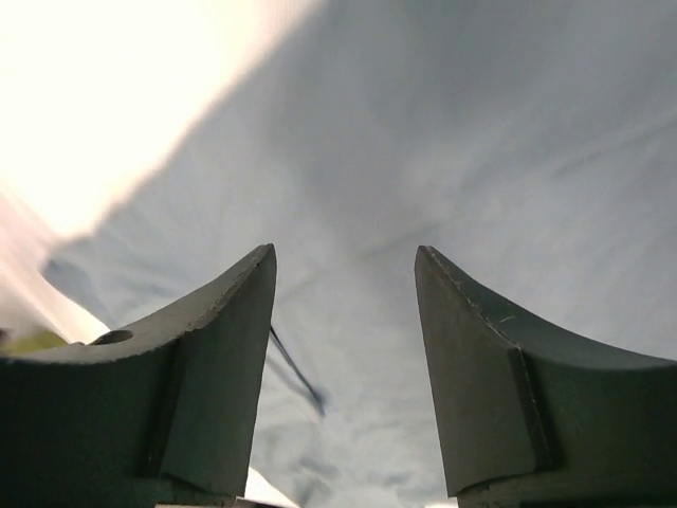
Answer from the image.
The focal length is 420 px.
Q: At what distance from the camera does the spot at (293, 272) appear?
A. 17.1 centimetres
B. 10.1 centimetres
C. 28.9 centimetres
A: C.
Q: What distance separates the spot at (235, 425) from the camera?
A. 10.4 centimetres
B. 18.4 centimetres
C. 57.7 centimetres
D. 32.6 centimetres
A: A.
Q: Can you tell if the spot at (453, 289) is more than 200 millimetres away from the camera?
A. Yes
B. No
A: B.
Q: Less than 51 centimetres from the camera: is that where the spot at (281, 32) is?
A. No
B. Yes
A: B.
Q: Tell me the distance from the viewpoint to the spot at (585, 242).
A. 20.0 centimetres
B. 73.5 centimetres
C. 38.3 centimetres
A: A.
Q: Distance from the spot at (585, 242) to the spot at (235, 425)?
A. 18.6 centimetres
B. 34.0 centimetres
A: A.
